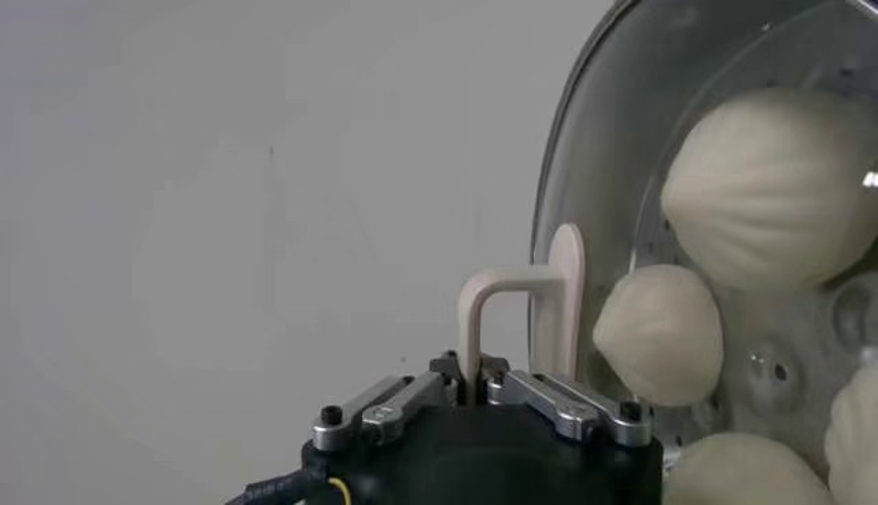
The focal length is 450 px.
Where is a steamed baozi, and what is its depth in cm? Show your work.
Location: (656, 334)
Endpoints: (623, 278), (708, 394)
Span in the image = √((708 − 623)² + (394 − 278)²) = 144 px
True span ≈ 7.6 cm
Distance from the camera = focal length × true span / span in the image = 450 × 7.6 / 144 = 23.8 cm
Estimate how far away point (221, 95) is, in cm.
46.3
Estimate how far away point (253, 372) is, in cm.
51.2
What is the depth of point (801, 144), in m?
0.147
